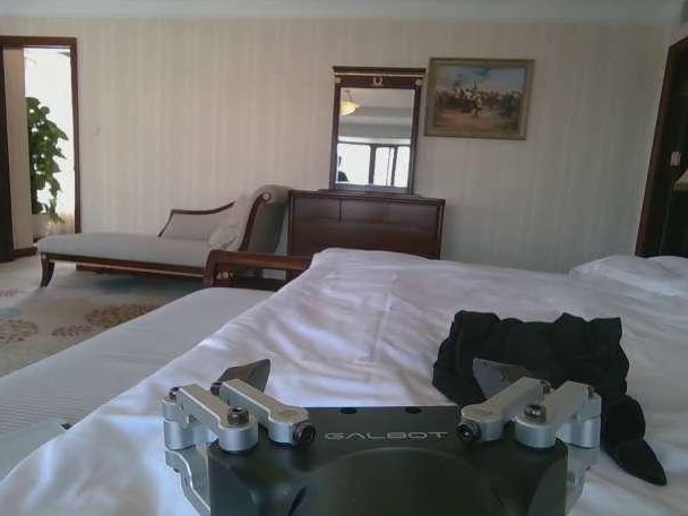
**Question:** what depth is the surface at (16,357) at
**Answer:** 2.068 metres

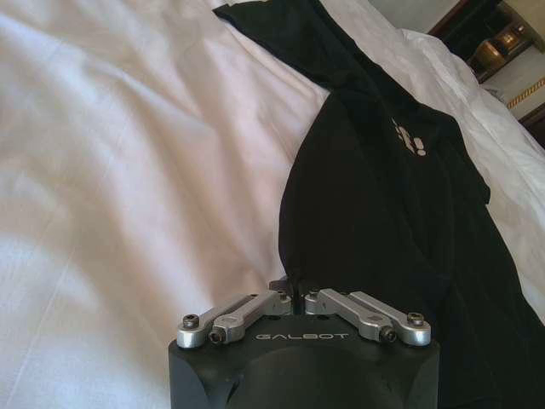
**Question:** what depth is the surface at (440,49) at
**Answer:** 1.556 metres

